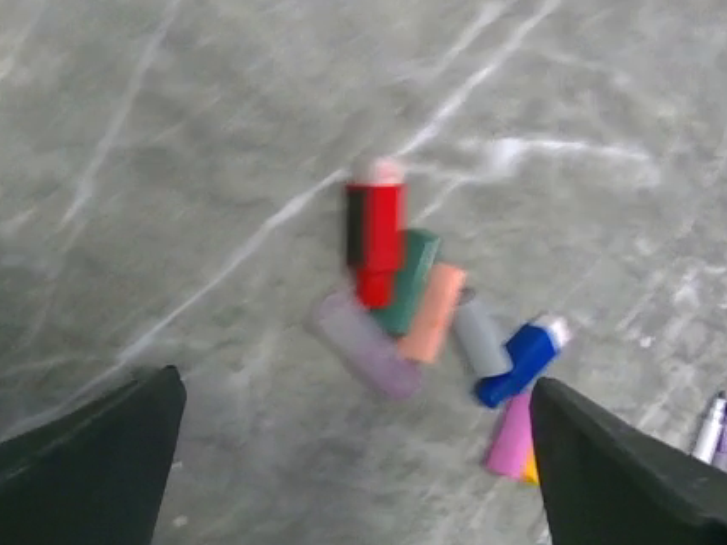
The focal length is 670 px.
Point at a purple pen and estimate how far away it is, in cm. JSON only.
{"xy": [340, 321], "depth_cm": 18.9}
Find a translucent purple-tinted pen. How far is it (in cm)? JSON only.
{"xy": [726, 445], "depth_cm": 35.2}
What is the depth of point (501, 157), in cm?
21.7
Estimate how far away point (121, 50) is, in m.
0.14
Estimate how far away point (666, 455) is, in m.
0.10
